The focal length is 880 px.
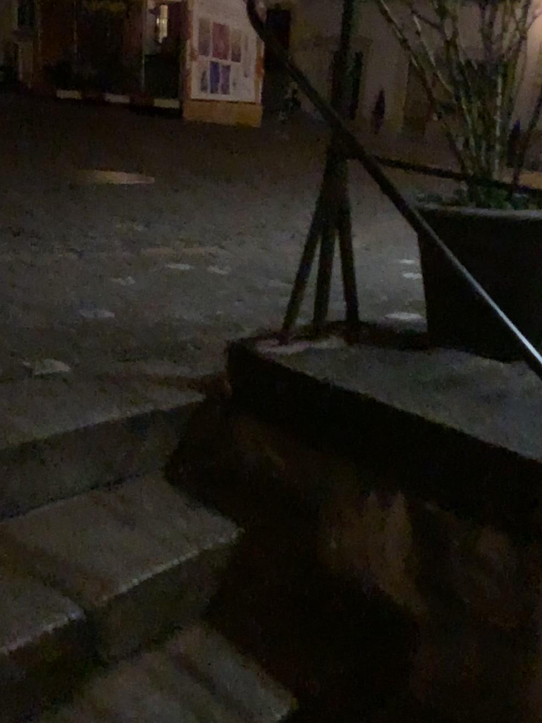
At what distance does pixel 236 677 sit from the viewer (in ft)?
5.19

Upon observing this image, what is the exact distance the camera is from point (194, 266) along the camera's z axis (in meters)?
3.38

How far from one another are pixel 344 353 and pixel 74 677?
95 centimetres

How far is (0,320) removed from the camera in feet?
8.31

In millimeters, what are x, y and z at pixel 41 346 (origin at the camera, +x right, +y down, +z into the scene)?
(-600, -40, 2308)

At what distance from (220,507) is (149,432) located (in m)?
0.23

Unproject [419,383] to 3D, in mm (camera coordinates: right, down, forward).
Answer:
(318, 47, 1882)

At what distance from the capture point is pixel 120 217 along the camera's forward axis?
441 cm

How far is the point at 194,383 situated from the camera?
82.7 inches

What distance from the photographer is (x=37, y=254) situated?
3.49 metres

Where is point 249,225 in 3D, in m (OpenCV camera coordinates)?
(-0.11, -0.66, 4.31)

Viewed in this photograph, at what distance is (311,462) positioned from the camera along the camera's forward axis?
1.96m

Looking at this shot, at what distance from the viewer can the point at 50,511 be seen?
1777 millimetres

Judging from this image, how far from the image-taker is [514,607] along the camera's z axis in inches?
62.2
